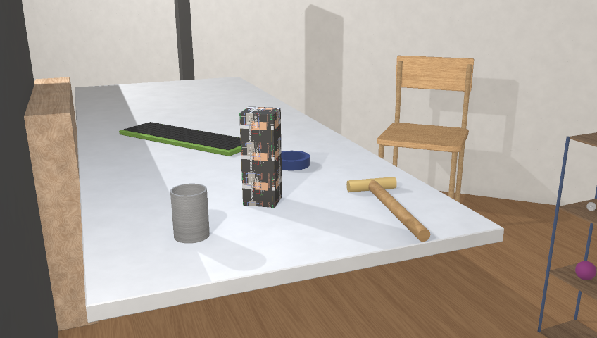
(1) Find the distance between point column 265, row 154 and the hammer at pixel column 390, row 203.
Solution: 27.3 centimetres
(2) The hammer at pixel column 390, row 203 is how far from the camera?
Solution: 115.6 centimetres
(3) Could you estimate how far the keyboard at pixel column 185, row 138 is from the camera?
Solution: 165.1 centimetres
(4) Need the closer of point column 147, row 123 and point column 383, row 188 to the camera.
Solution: point column 383, row 188
